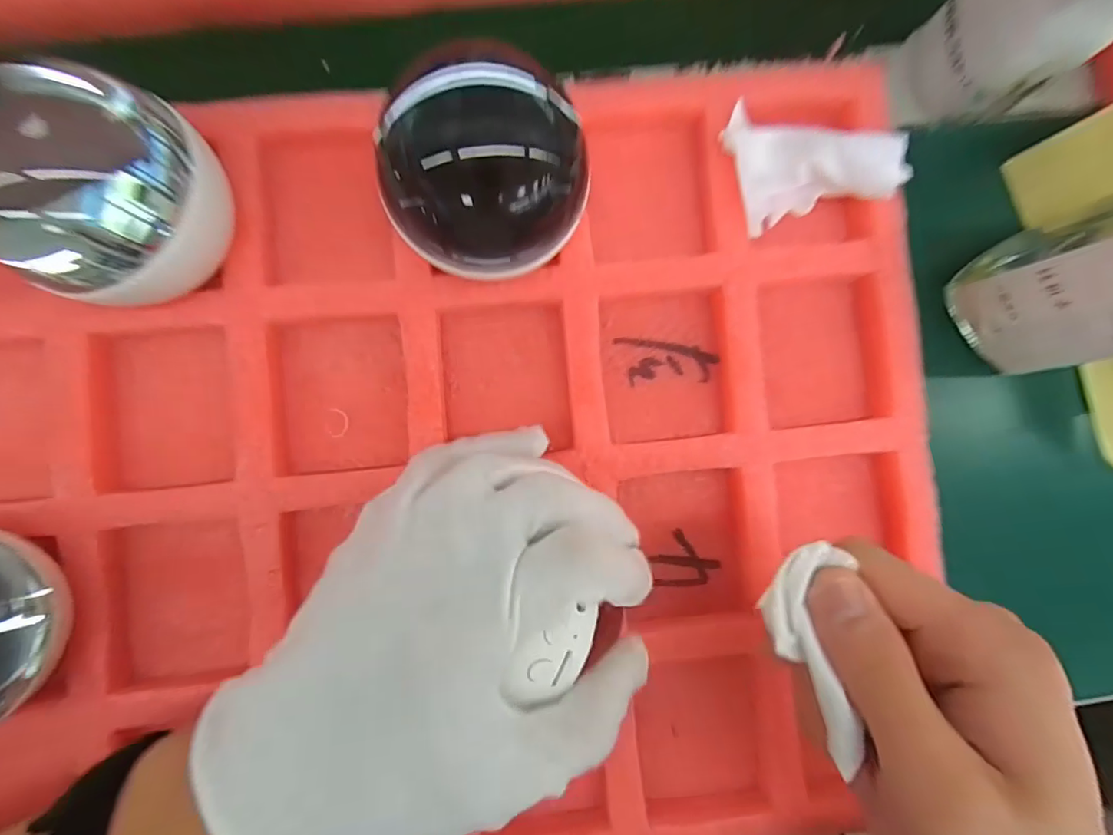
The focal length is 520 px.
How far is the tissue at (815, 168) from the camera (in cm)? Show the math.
Edges: (721, 143), (908, 143)
Actual size: about 8.3 cm
Size in the image = 908 - 721 = 187 px
Depth = focal length * actual size / size in the image = 520 * 8.3 / 187 = 23.1 cm
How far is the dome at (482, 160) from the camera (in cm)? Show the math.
Edges: (482, 39), (482, 279)
Actual size: about 9.0 cm
Size in the image = 279 - 39 = 240 px
Depth = focal length * actual size / size in the image = 520 * 9.0 / 240 = 19.5 cm
